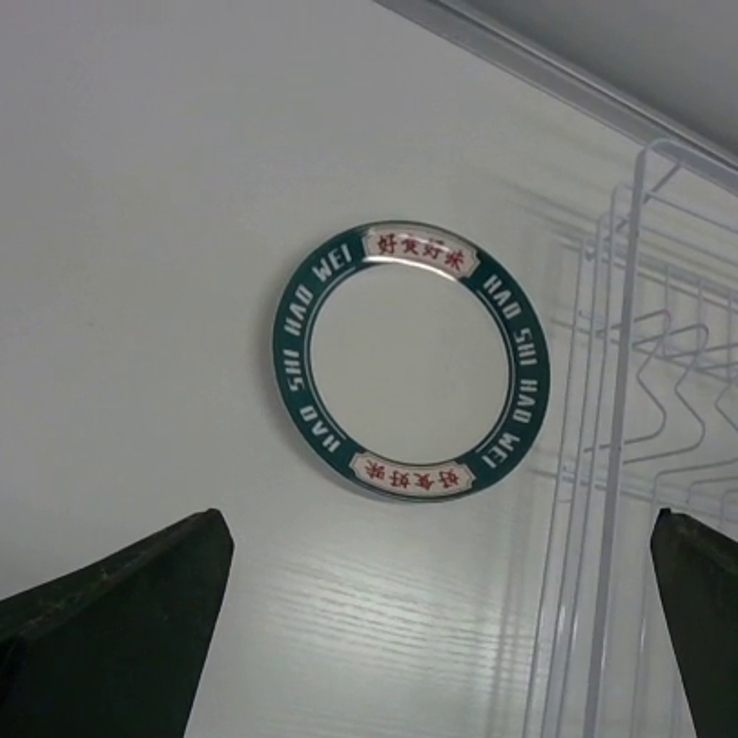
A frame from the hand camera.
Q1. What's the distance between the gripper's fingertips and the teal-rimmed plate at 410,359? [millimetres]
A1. About 310 mm from the teal-rimmed plate at 410,359.

